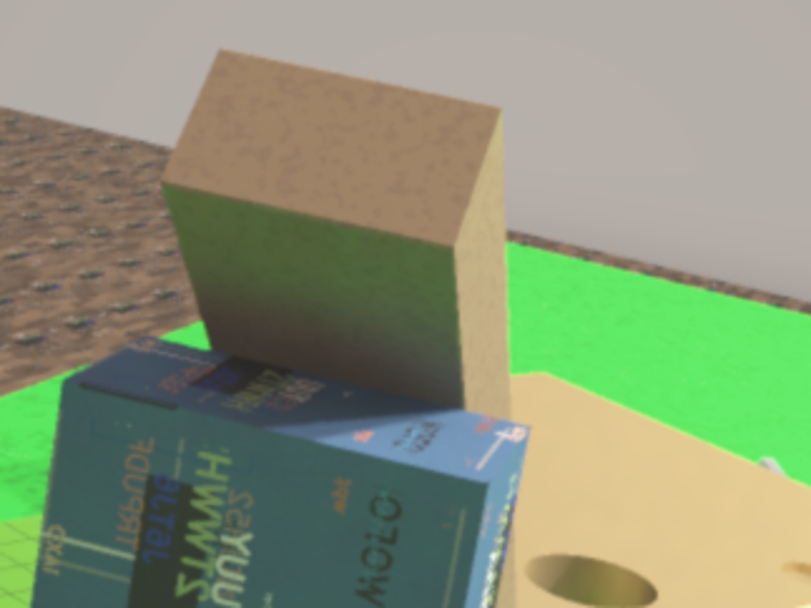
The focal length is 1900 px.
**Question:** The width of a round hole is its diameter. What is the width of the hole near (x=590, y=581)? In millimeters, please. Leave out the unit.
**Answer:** 38

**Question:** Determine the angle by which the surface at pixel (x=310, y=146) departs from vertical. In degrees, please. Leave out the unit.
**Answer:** 43

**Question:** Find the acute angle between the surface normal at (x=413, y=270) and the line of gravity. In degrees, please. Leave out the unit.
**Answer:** 43

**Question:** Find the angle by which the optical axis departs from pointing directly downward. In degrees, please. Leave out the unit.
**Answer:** 77

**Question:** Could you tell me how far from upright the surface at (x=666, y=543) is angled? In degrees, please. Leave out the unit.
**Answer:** 90

